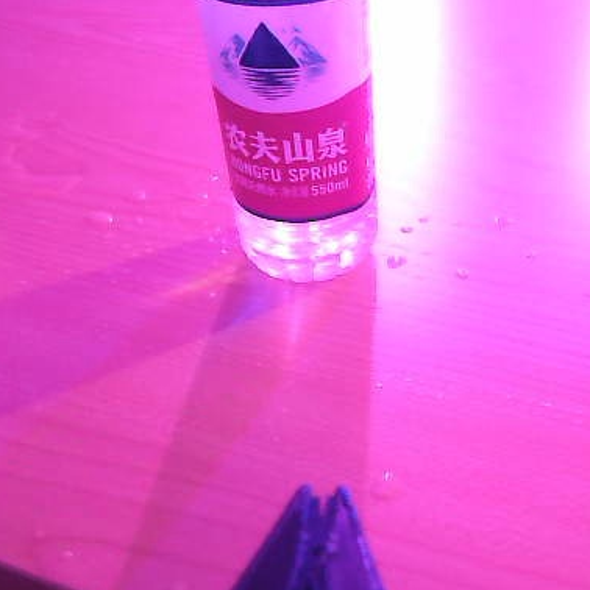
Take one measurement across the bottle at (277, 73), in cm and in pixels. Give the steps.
Actual size ≈ 5.8 cm
Edge pixels: (212, 76), (368, 70)
Size in the image = √((368 - 212)² + (76 - 70)²) = 156 px
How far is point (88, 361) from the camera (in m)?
0.279
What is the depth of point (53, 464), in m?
0.242
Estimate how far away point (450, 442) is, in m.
0.249
